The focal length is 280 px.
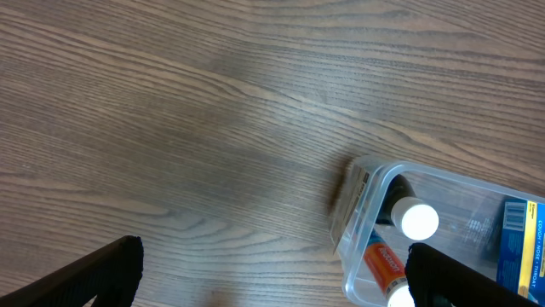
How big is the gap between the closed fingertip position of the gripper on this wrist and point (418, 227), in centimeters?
16.3

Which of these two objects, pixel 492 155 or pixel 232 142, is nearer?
pixel 232 142

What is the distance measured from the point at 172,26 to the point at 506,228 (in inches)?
17.36

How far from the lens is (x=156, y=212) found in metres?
0.316

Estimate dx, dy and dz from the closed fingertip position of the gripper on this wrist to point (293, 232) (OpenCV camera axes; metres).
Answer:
(0.024, 0.059, 0.234)

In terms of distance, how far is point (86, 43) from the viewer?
0.282 metres

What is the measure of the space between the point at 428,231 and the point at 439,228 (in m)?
0.158

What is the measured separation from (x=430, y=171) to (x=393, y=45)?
15.7cm

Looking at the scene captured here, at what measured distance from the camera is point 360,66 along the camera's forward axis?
0.990 feet

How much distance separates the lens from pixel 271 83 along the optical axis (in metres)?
0.299

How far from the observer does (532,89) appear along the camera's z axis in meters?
0.318

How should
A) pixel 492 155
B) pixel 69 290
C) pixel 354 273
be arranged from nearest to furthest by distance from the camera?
pixel 69 290 < pixel 354 273 < pixel 492 155

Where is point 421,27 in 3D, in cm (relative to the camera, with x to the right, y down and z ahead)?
(16.0, -13.8, 29.9)

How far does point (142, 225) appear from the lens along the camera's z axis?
31.7cm

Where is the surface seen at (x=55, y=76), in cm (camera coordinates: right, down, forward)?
(-22.8, -8.1, 28.5)

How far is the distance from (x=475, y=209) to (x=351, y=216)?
191mm

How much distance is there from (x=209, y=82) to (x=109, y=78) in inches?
4.09

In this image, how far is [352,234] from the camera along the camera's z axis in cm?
24.9

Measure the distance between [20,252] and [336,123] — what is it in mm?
391

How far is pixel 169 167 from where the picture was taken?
1.010 ft

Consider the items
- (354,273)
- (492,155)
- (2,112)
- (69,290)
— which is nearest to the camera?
(69,290)

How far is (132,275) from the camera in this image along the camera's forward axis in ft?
0.293

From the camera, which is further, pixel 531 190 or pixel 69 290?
pixel 531 190

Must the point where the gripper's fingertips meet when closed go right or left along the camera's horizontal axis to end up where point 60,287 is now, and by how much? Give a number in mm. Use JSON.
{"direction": "left", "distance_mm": 46}

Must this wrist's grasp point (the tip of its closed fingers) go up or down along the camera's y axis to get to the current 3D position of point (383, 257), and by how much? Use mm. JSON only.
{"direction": "down", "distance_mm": 54}

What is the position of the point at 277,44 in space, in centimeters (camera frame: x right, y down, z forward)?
(0.3, -11.6, 29.3)

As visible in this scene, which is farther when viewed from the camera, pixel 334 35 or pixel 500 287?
pixel 334 35
